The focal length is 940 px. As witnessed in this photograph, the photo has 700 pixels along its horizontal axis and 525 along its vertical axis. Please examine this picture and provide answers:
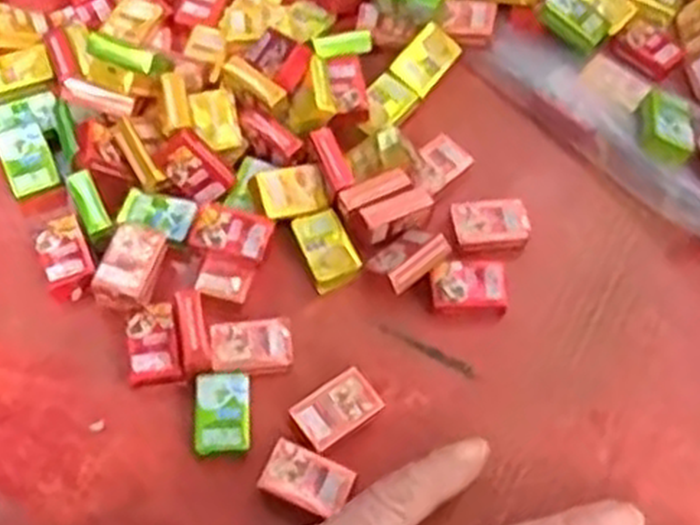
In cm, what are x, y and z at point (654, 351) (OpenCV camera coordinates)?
(10.1, 2.9, 31.5)

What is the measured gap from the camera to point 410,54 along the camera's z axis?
349 millimetres

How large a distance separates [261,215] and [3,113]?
0.105 meters

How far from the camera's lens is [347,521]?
25.4cm

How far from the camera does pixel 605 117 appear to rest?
349mm

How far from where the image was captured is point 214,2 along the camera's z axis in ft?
1.200

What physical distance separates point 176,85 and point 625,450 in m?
0.194

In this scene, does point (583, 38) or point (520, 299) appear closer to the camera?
point (520, 299)

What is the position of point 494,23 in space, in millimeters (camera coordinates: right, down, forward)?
(56, -92, 362)

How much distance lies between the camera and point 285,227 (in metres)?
0.315

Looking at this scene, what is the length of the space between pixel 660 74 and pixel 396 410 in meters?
0.169

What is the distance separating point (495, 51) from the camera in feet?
1.178

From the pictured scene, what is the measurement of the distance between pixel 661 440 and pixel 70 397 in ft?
0.615

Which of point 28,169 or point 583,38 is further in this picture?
point 583,38

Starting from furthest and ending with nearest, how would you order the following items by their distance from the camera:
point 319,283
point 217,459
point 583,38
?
point 583,38 > point 319,283 > point 217,459

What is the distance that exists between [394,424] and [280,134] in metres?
0.109

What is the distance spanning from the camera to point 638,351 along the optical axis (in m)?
0.314

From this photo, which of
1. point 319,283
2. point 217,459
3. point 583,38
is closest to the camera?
point 217,459

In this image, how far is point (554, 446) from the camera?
297 mm

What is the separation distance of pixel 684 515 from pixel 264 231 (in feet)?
0.513

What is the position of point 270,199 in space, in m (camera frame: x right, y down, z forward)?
(-0.027, -0.021, 0.313)

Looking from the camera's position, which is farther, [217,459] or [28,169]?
[28,169]

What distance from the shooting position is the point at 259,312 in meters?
0.309
